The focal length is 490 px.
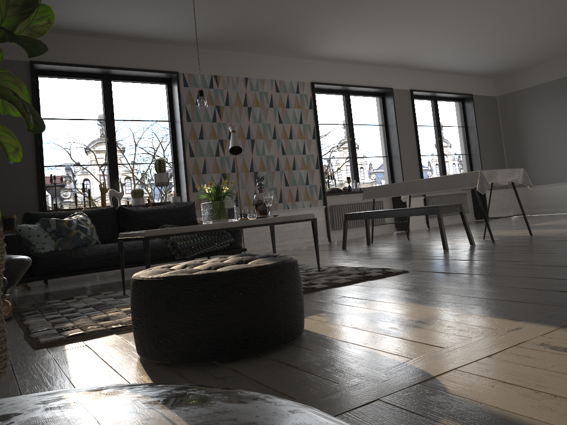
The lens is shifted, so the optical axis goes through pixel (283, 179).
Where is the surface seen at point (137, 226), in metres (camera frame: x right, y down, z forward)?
(-1.52, 0.49, 5.10)

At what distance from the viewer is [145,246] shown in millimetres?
3321

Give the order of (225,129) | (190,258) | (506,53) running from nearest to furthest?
(190,258) < (225,129) < (506,53)

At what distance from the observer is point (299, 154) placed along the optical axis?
7709 mm

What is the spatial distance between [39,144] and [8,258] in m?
2.83

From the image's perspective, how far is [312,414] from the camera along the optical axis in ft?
0.85

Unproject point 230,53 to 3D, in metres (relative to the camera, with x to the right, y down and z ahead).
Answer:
(-0.78, -1.86, 7.26)

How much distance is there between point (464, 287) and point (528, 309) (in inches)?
26.3

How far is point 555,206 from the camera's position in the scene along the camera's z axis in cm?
973

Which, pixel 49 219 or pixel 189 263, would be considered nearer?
pixel 189 263

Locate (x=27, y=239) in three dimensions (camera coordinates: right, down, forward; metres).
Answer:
(-2.21, 0.52, 4.23)

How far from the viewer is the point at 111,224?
5.02 meters

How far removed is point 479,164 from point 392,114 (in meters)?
2.51

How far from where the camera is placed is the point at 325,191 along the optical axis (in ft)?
25.8

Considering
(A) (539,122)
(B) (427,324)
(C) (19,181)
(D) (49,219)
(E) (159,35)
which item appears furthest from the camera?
(A) (539,122)

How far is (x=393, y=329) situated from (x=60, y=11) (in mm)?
5113

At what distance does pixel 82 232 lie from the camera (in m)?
4.58

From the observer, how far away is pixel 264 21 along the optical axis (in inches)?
247

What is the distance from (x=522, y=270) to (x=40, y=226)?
3.96 meters

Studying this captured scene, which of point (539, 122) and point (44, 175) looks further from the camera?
point (539, 122)

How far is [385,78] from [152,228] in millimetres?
5500

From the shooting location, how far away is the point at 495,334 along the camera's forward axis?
5.96ft
